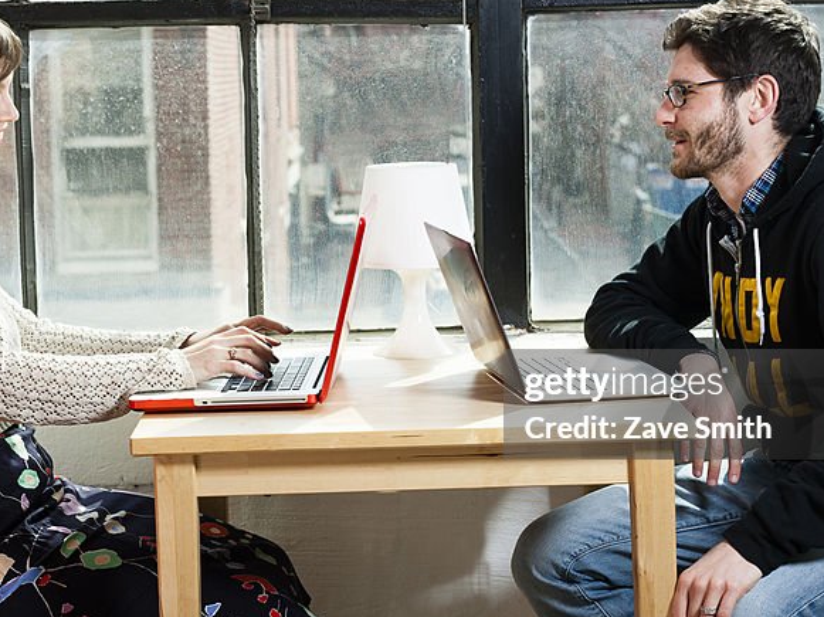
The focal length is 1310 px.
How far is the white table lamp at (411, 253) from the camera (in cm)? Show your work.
Opposite edges: (412, 161), (422, 360)
Real size: about 36.7 cm
Size in pixels = sqrt((422 - 412)^2 + (360 - 161)^2) = 199 px
Depth = focal length * real size / size in pixels = 1310 * 36.7 / 199 = 241.6 cm
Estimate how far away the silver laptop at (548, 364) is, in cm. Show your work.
Opposite edges: (426, 230), (672, 392)
Real size: about 48.0 cm
Size in pixels = sqrt((672 - 426)^2 + (392 - 230)^2) = 295 px
Depth = focal length * real size / size in pixels = 1310 * 48.0 / 295 = 213.2 cm
